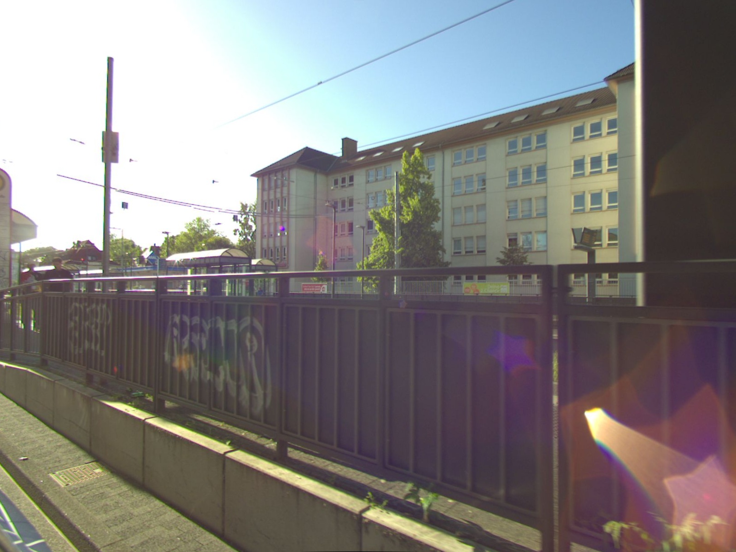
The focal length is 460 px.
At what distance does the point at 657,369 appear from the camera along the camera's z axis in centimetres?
761

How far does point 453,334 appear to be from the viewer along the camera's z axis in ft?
40.0

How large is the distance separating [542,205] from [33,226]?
42196 mm

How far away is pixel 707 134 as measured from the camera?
141cm

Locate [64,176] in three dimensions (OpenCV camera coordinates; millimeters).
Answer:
(-14572, -4625, 21786)

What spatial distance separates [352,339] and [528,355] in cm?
494

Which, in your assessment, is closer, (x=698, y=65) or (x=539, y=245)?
(x=698, y=65)

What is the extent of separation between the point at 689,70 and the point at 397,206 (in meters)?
41.0

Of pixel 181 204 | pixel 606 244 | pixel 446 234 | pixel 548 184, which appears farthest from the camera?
pixel 446 234

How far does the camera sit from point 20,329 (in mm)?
5838

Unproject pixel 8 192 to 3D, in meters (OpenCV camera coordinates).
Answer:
(-6.45, -1.46, 8.13)

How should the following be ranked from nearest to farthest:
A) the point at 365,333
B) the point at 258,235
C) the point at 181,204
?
1. the point at 365,333
2. the point at 181,204
3. the point at 258,235

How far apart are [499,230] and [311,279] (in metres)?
26.2

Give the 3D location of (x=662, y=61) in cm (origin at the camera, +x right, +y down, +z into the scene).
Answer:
(95, -67, 149)

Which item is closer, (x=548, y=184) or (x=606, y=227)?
(x=606, y=227)

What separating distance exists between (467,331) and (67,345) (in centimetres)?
879

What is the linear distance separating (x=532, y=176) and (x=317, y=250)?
2953 centimetres

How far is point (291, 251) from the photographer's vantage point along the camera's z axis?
197 ft

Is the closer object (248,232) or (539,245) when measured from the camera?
(539,245)

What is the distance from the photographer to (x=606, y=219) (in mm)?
40899

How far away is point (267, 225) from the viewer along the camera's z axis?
2497 inches

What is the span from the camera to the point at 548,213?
145 ft

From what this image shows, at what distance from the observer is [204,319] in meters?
20.4
